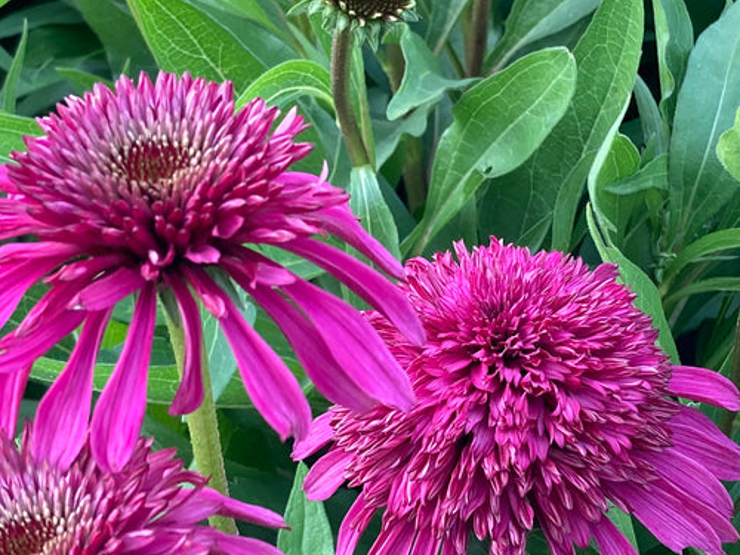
Operator: Check whether the distance from the camera to point (74, 404) exceeds 80 cm.
[A] Yes
[B] No
Robot: [B] No
Operator: I'd like to know the distance between the thick stem at (202, 421) and point (671, 438).
[A] 46.6 cm
[B] 11.0 cm
[C] 22.7 cm
Robot: [B] 11.0 cm
Operator: If I'm looking through this camera, how far away is the thick stem at (202, 421)?
[A] 159.8 cm
[B] 39.5 cm
[C] 19.7 cm
[D] 79.5 cm
Robot: [B] 39.5 cm
Operator: Depth reading at point (339, 321)?
[A] 204.7 cm
[B] 66.4 cm
[C] 37.9 cm
[D] 116.6 cm
Robot: [C] 37.9 cm
Operator: the depth at point (671, 438)?
[A] 44.6 cm
[B] 71.9 cm
Robot: [A] 44.6 cm
Operator: Depth reading at point (526, 114)?
[A] 52.8 cm
[B] 26.7 cm
Robot: [A] 52.8 cm
Operator: What's the length of the vector from point (339, 321) to point (526, 114)?
[A] 10.5 cm
[B] 17.0 cm
[C] 4.0 cm
[D] 6.5 cm
Robot: [B] 17.0 cm
